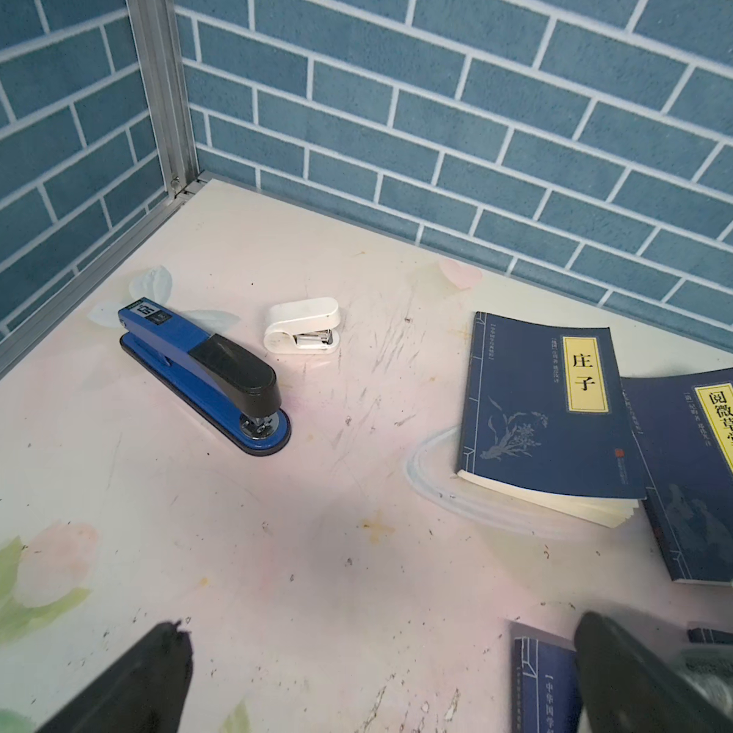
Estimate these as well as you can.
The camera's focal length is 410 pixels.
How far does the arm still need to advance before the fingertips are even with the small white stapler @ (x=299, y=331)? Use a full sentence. Measured along the approach axis, the fingertips are short of the small white stapler @ (x=299, y=331) by 26.5 cm.
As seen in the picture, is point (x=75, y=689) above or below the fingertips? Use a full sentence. Point (x=75, y=689) appears below the fingertips in the picture.
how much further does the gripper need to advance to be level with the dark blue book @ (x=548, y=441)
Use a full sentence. Along the gripper's pointing direction, the dark blue book @ (x=548, y=441) lies ahead of the fingertips by 21.5 cm.
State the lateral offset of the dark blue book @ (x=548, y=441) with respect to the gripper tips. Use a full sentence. With respect to the gripper tips, the lateral displacement of the dark blue book @ (x=548, y=441) is 13.3 cm right.
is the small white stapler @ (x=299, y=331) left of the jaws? Yes.
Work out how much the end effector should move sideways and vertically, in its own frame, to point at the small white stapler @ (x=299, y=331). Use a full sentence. The in-plane displacement from the gripper axis to the small white stapler @ (x=299, y=331) amounts to 6.9 cm left and 2.5 cm down.
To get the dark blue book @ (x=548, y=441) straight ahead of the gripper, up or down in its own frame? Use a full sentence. To aim directly at the dark blue book @ (x=548, y=441), the end effector must shift, in its own frame, down.
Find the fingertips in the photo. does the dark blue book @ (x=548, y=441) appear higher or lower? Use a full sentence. The dark blue book @ (x=548, y=441) is higher in the photo.
